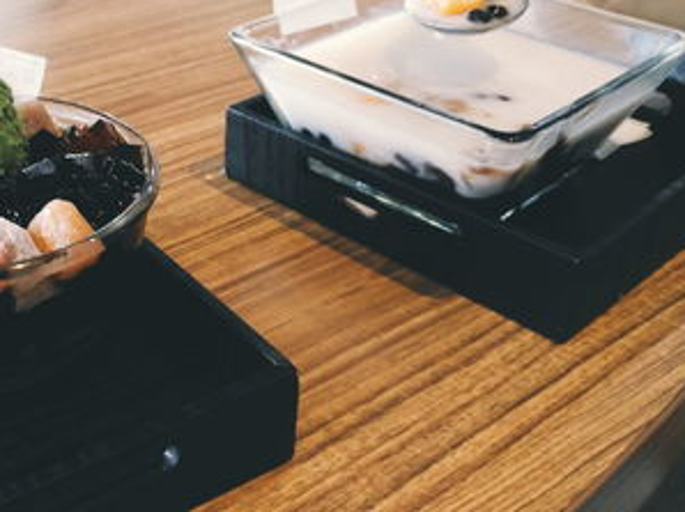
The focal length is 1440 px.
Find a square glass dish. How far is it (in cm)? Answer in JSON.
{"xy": [460, 86], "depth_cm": 67.3}
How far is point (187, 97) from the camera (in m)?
0.806
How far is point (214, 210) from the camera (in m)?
0.690
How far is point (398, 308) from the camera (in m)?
0.620
